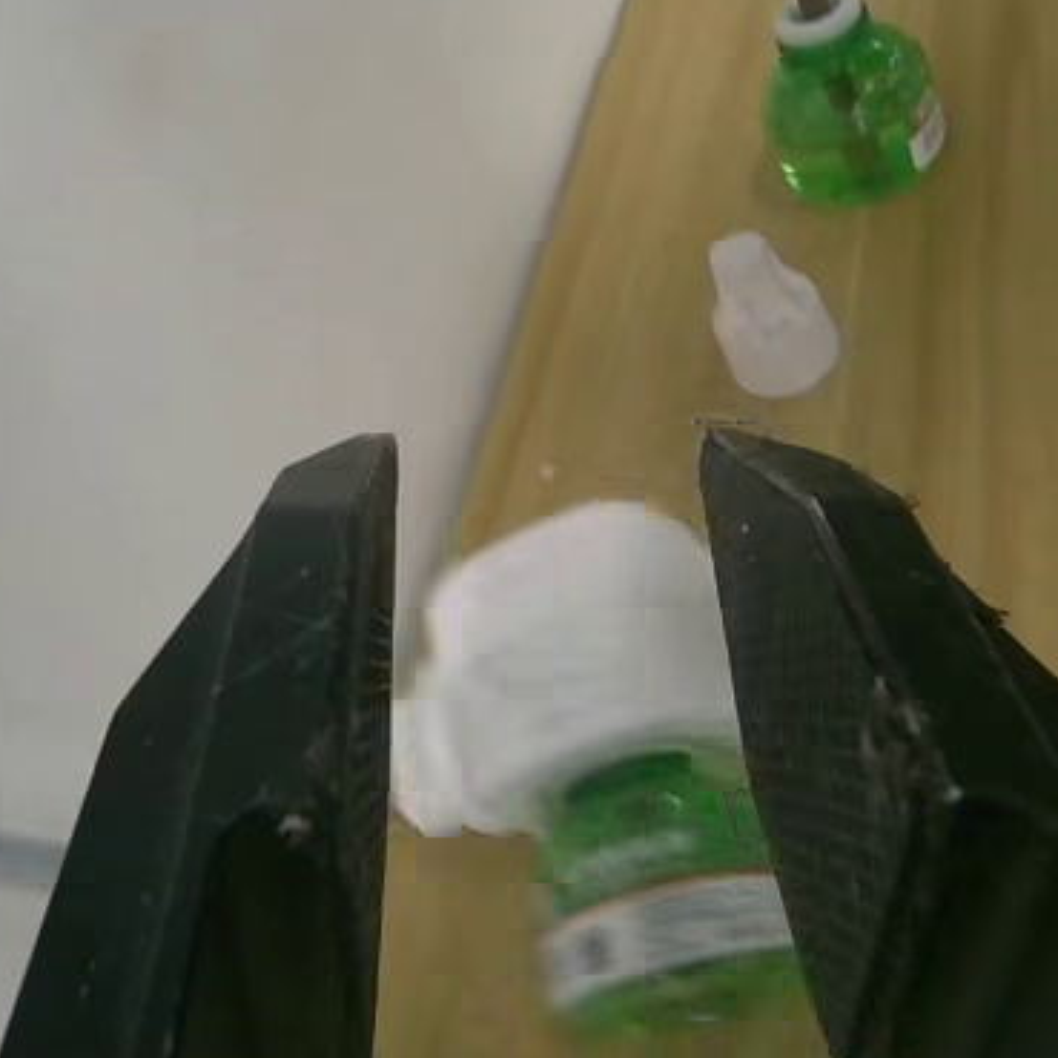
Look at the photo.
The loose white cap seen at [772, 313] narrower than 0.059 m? Yes
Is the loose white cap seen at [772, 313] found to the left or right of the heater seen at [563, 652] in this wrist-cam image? right
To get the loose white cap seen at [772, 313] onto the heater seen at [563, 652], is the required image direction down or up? down
